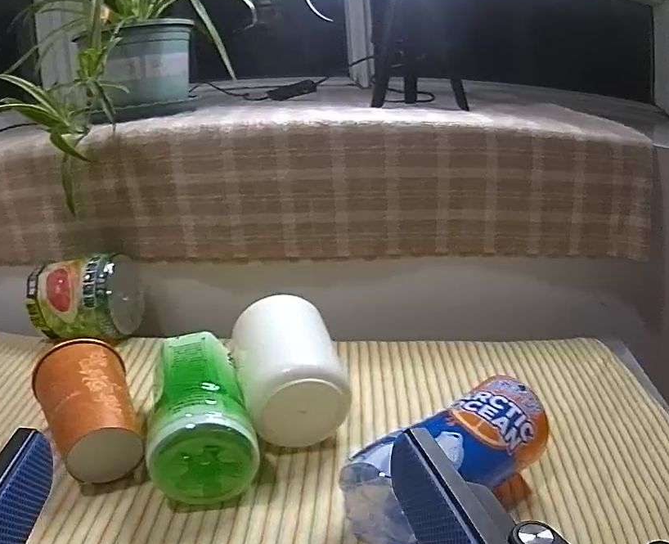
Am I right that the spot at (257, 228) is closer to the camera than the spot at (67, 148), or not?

no

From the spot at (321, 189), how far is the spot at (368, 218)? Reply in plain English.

distance from the spot at (321, 189) to the spot at (368, 218) is roughly 5.1 cm

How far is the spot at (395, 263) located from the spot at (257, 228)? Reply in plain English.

distance from the spot at (395, 263) to the spot at (257, 228) is roughly 13.6 cm

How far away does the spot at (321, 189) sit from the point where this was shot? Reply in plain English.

The spot at (321, 189) lies at roughly 44.8 cm from the camera.

